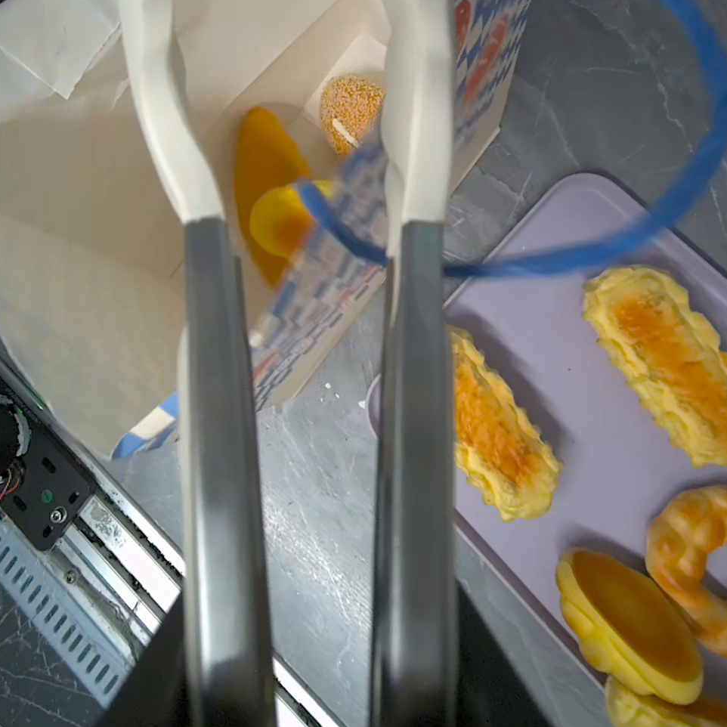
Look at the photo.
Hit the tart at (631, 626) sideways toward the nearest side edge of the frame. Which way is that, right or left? right
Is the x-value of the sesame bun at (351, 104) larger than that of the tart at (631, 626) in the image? no
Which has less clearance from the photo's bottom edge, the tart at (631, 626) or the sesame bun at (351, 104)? the tart
